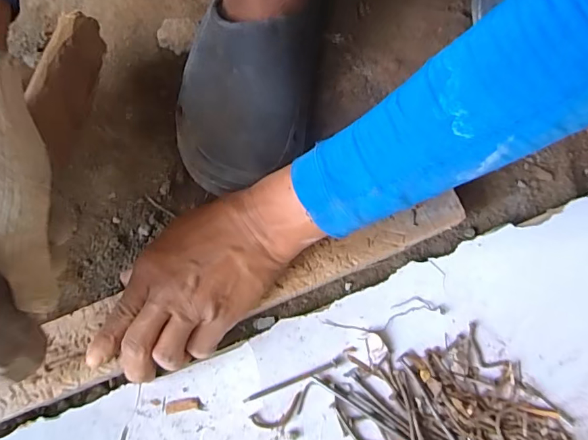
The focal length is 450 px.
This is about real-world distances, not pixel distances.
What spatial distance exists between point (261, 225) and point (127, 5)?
12.14 inches

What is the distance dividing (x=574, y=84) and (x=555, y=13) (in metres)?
0.03

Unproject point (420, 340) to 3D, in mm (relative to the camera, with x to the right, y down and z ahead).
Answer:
(100, 96, 357)

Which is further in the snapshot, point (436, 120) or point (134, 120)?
point (134, 120)

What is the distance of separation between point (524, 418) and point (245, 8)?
0.39 metres

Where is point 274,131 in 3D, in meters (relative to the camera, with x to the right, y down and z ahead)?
(-0.017, -0.074, 0.377)

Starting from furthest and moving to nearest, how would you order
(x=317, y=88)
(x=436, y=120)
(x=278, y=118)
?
1. (x=317, y=88)
2. (x=278, y=118)
3. (x=436, y=120)

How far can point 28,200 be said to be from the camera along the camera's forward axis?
249mm

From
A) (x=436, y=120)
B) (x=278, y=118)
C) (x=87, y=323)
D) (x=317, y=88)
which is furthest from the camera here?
(x=317, y=88)

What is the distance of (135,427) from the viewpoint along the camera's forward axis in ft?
1.12

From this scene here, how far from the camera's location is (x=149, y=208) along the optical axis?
404mm

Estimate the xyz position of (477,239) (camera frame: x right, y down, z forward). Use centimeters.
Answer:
(15.2, 1.7, 37.4)

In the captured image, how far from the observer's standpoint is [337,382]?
13.81 inches

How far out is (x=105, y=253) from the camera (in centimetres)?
39.2

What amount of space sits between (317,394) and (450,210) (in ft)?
0.58

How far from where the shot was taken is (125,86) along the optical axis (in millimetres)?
435

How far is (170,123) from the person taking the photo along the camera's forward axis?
1.397 feet

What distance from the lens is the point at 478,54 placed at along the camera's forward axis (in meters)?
0.21

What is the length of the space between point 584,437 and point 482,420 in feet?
0.25

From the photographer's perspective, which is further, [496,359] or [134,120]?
[134,120]

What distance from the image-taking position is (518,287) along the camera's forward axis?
36.5 centimetres

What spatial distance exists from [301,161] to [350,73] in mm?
186

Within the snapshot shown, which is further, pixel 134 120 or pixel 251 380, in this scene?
pixel 134 120
